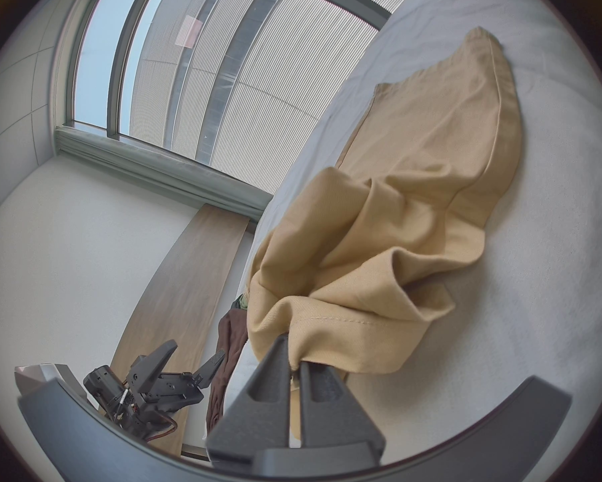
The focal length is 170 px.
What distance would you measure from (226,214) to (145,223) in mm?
609

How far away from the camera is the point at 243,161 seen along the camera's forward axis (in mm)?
1136

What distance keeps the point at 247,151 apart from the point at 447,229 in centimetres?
127.0

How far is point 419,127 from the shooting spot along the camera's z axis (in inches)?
5.09

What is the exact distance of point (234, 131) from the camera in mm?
987

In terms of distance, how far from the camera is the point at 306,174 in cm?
51.4

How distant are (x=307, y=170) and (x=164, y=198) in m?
1.267

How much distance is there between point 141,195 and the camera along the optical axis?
102.6cm

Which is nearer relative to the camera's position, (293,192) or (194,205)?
(293,192)

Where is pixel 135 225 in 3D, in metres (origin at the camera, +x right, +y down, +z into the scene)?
(-1.117, -0.110, 0.868)

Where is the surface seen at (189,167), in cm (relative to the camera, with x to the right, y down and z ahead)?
(-77.7, -52.0, 102.2)

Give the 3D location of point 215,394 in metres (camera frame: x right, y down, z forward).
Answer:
(-0.184, 0.336, 0.270)

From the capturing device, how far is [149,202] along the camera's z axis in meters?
1.031

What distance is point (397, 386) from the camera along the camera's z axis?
76mm

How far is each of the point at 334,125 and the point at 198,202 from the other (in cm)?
116.2

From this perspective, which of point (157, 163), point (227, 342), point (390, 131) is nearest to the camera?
point (390, 131)

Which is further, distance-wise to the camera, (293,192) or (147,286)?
(147,286)

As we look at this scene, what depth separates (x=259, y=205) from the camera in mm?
1270

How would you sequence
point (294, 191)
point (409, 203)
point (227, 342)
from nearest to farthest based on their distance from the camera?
point (409, 203), point (227, 342), point (294, 191)

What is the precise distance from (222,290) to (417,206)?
3.281 feet

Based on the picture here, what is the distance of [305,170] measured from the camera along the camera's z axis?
55.1 centimetres

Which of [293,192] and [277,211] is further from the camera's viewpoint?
[277,211]

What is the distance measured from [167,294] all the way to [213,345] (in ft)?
1.161
